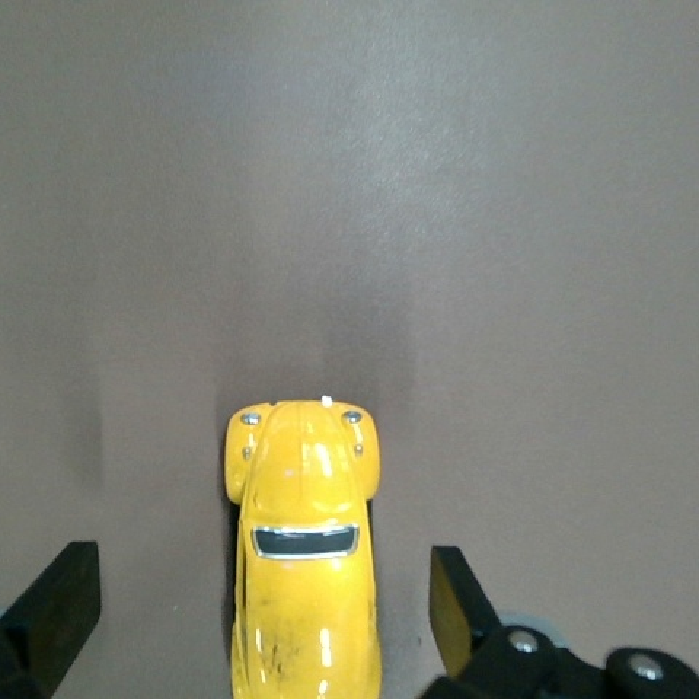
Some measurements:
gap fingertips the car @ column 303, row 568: 1.8 centimetres
